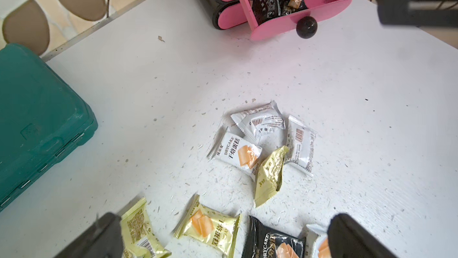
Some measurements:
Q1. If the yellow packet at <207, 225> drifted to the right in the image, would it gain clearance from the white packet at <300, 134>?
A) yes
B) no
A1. B

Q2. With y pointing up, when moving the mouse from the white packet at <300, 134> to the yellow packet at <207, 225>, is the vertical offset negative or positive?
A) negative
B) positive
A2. A

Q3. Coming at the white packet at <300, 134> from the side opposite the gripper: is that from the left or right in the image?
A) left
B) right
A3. B

